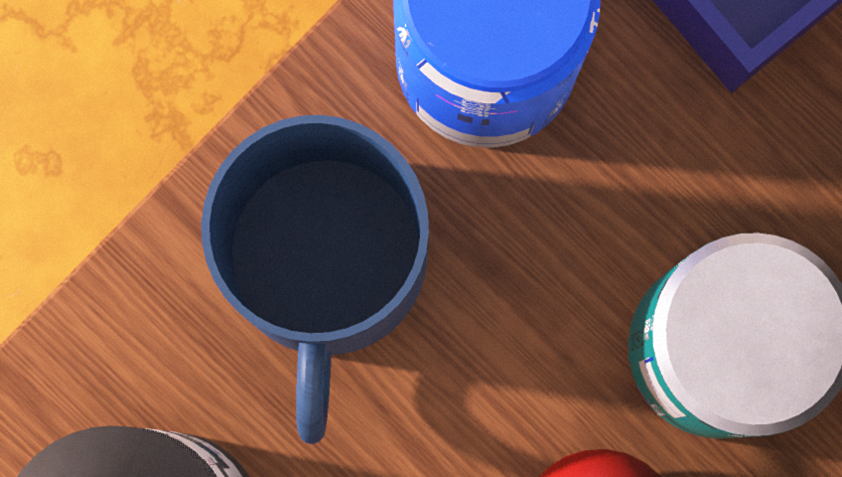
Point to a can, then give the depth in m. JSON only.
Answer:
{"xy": [740, 338], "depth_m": 0.856}

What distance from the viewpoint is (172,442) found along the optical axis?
30.56 inches

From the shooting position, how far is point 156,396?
3.161 ft

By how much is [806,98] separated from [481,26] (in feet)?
0.659

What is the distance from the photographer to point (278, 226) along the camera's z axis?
96.6 cm

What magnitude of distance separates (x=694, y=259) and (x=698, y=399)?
5.1 cm

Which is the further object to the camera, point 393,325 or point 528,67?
point 393,325

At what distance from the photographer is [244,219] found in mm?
966

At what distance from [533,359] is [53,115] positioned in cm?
85.2

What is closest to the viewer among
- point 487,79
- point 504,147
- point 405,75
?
point 487,79

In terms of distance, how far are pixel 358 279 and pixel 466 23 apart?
16.7 cm

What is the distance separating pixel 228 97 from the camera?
5.723 ft

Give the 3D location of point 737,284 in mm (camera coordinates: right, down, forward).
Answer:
(115, 17, 858)

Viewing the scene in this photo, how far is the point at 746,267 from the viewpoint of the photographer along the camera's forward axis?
859 mm

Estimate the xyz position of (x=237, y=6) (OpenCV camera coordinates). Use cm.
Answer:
(-13.6, -17.2, 175.1)

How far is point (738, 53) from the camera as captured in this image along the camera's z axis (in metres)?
0.924

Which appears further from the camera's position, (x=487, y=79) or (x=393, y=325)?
(x=393, y=325)

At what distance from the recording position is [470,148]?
38.32 inches
